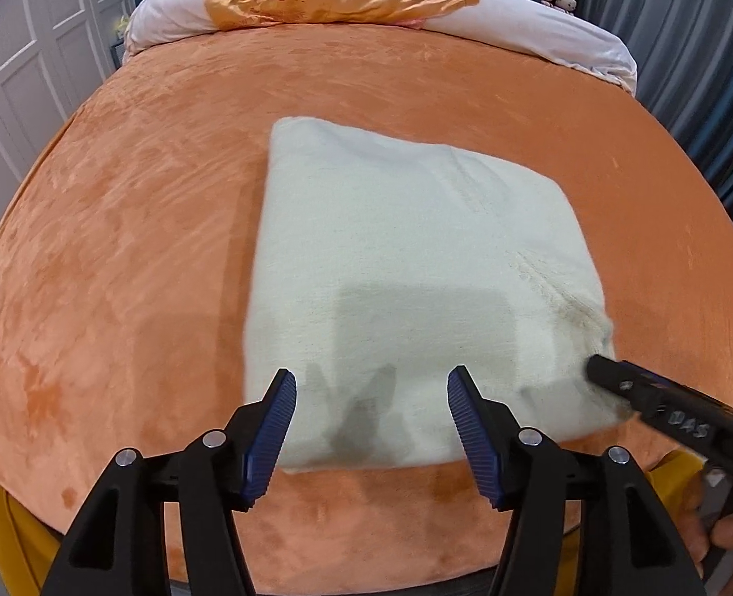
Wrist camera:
- I want to know how far the orange bed cover at pixel 137,217 is from the camera.
- approximately 10.7 inches
- I want to know how far the point at 299,126 is from the camera.
- approximately 9.5 inches
- I want to know how far the cream knitted garment at pixel 413,269 is from the camera.
- approximately 7.2 inches
